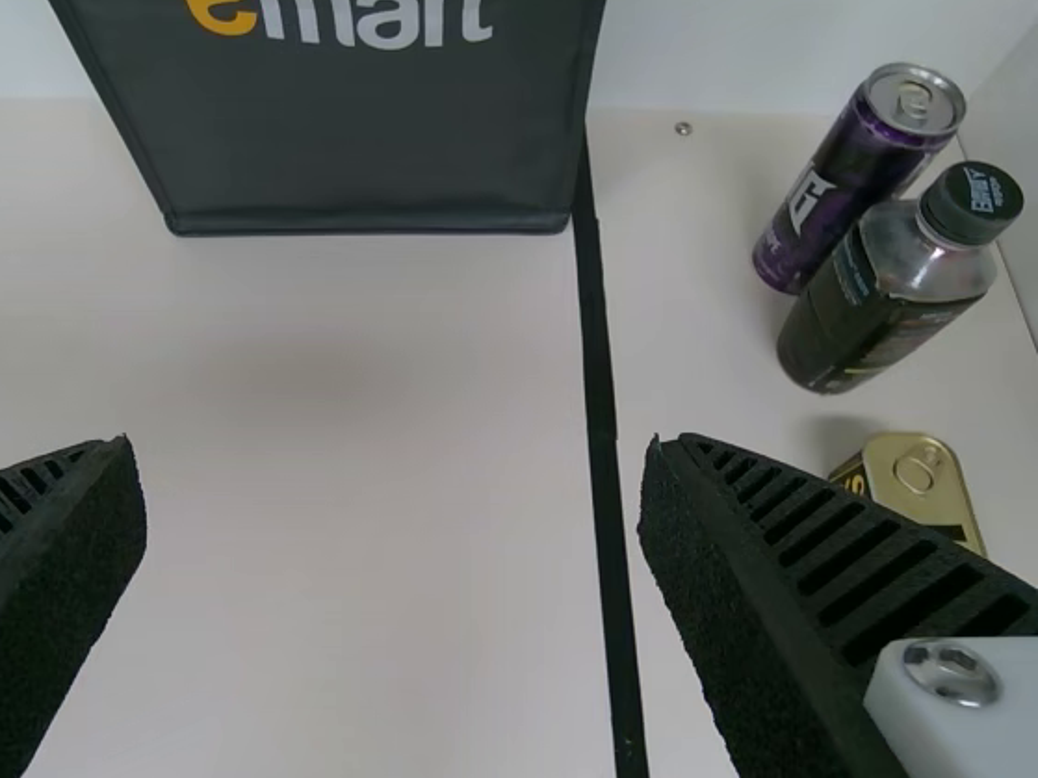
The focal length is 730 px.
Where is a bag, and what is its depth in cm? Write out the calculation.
Position in the image: (361, 142)
Edge pixels: (103, 100), (585, 100)
Size in pixels = 585 - 103 = 482 px
True size ~ 27.8 cm
Distance = focal length * true size / size in pixels = 730 * 27.8 / 482 = 42.1 cm
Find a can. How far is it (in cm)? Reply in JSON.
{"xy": [843, 184], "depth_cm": 42.6}
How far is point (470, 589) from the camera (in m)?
0.429
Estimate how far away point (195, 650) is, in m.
0.411
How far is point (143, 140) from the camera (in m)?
0.442
